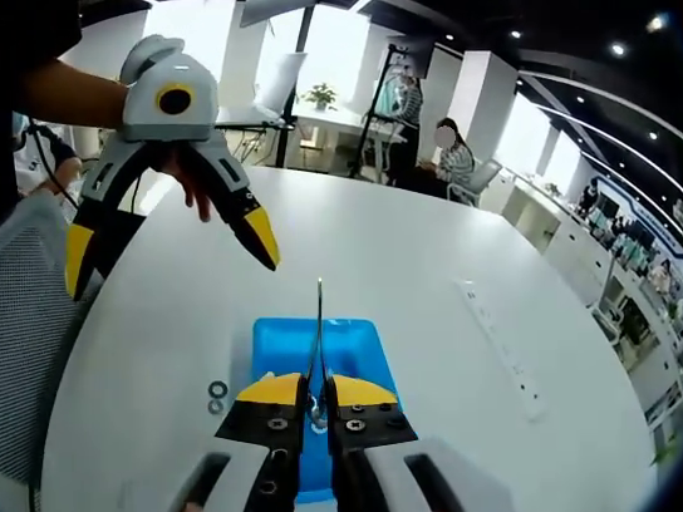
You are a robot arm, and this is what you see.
distance between pixel x=490, y=265 and the container @ x=349, y=345: 47.0 centimeters.
pixel x=472, y=111 depth estimate: 327.8 centimeters.
pixel x=389, y=116 / pixel x=392, y=62 distance: 44.4 centimeters.
depth reading for the container @ x=349, y=345: 27.9 centimeters.
camera range to pixel x=160, y=107: 13.0 centimeters.
spatial distance pixel x=160, y=107 to pixel x=155, y=217: 33.8 centimeters.
pixel x=392, y=62 vs pixel x=490, y=265 nearer: Pixel x=490, y=265.
